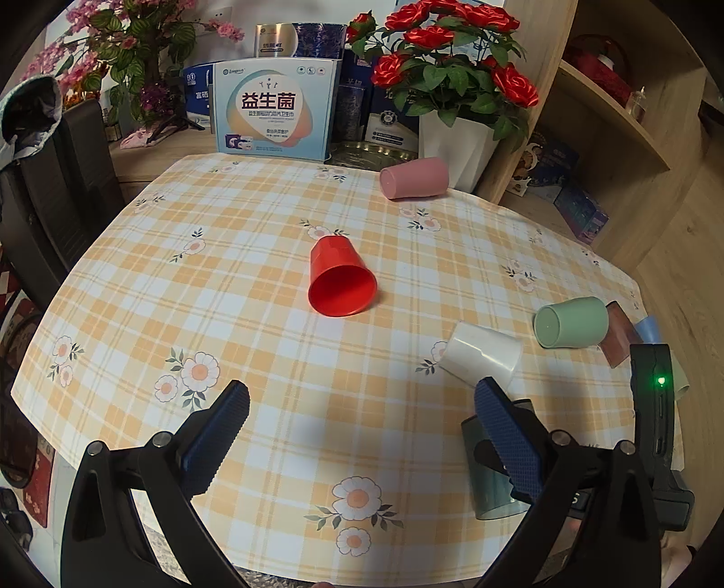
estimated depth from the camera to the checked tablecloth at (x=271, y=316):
26.8 cm
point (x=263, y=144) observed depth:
52.7 cm
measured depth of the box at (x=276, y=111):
46.5 cm
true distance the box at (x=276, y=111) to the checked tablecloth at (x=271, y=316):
46.5 cm
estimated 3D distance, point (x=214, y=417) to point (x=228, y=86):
63.7 cm
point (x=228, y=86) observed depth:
41.1 cm
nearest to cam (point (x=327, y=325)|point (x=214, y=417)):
point (x=214, y=417)
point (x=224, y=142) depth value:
52.3 cm
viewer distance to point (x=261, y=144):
52.7 cm
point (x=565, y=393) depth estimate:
26.4 cm
